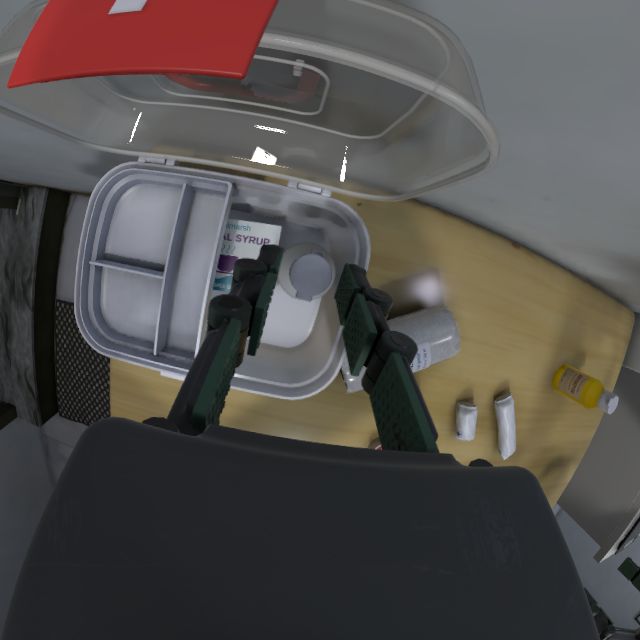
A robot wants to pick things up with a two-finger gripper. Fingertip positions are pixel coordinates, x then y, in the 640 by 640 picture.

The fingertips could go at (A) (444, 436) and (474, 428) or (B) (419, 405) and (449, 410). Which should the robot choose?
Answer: A

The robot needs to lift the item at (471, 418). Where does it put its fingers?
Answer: [[439, 428], [480, 414]]

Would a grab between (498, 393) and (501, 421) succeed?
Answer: No

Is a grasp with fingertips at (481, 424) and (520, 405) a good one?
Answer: Yes

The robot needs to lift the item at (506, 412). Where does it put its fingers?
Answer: [[482, 436], [519, 421]]

